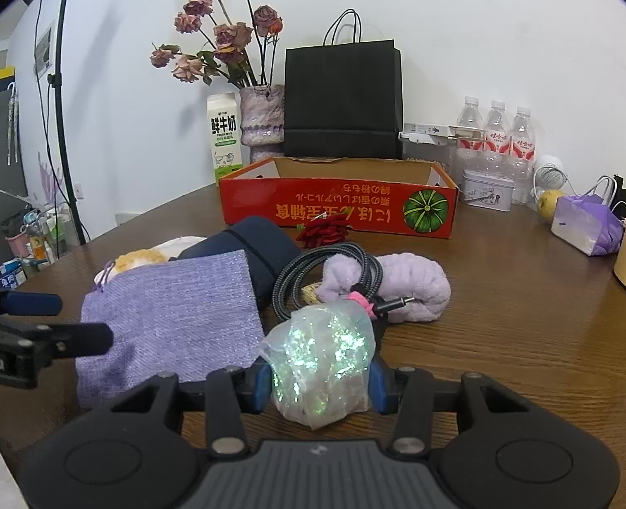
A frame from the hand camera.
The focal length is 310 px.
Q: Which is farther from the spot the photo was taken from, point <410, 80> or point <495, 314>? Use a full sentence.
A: Of the pair point <410, 80> and point <495, 314>, the one farther out is point <410, 80>.
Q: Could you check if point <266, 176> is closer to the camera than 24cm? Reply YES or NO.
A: NO
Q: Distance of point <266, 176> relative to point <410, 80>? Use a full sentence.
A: Taking depth into account, point <410, 80> and point <266, 176> are 40.5cm apart.
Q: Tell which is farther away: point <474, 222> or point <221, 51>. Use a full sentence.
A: Between point <474, 222> and point <221, 51>, the object deeper in the scene is point <221, 51>.
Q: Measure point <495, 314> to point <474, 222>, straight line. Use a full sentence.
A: Measured in 3D, the distance from point <495, 314> to point <474, 222> is 26.3cm.
